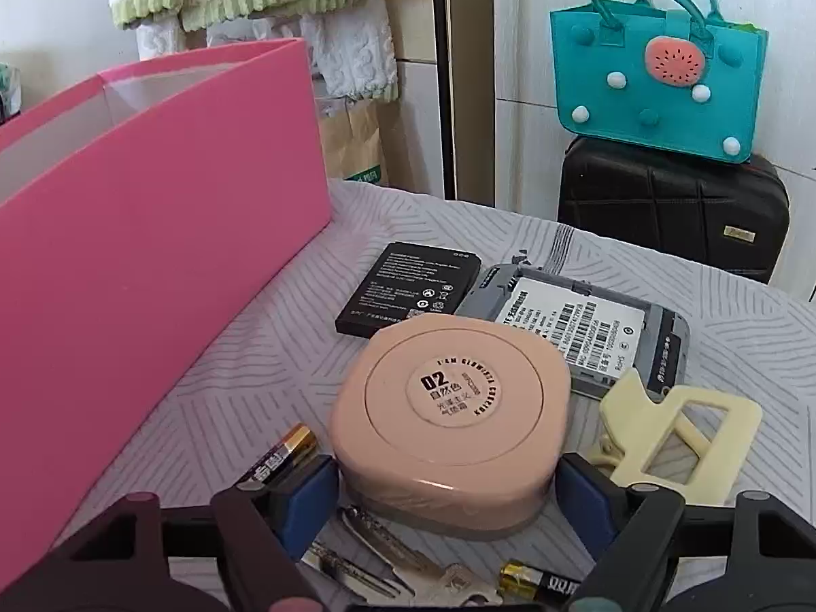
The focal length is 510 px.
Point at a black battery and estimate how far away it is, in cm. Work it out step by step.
Location: (408, 288)
Edge pixels: (349, 299), (481, 261)
Span in the image = sqrt((481 - 349)^2 + (299 - 261)^2) = 137 px
Real span ≈ 6.7 cm
Depth = focal length * real span / span in the image = 510 * 6.7 / 137 = 24.9 cm
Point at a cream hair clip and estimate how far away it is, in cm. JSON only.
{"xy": [682, 435], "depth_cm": 15.2}
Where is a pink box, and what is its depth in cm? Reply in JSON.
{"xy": [117, 285], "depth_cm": 16.4}
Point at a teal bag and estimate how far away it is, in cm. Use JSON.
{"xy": [659, 82], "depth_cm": 58.9}
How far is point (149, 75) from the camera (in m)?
0.260
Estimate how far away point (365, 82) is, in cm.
107.0
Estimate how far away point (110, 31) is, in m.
0.979
